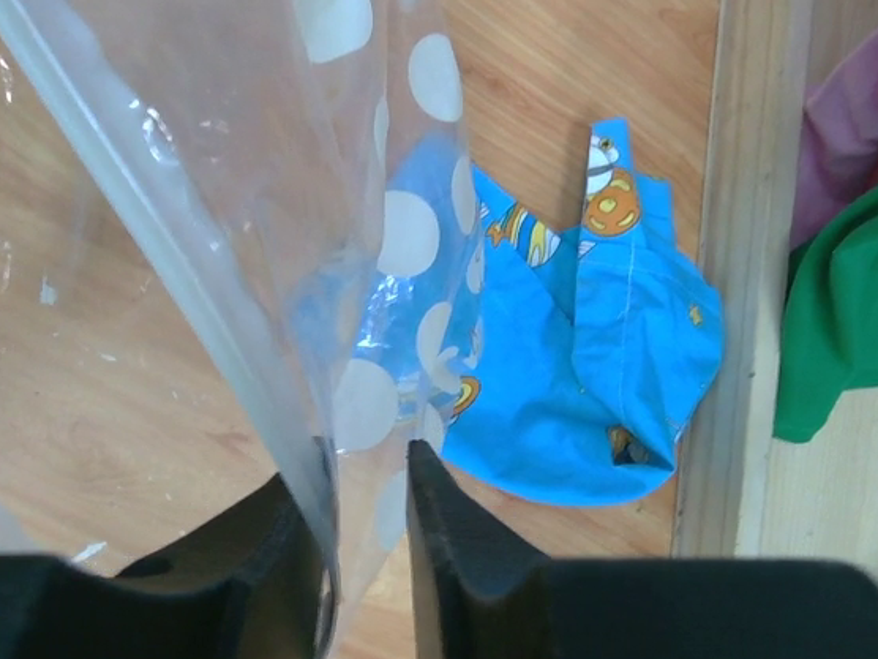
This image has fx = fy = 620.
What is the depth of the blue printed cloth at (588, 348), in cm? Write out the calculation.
True size ≈ 20.0 cm
Edge pixels: (571, 505), (615, 120)
Size in the image = sqrt((615 - 571)^2 + (505 - 120)^2) = 388 px
Depth = focal length * true size / size in the image = 620 * 20.0 / 388 = 32.0 cm
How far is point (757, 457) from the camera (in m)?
0.329
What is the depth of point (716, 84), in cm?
35.6
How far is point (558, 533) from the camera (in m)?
0.370
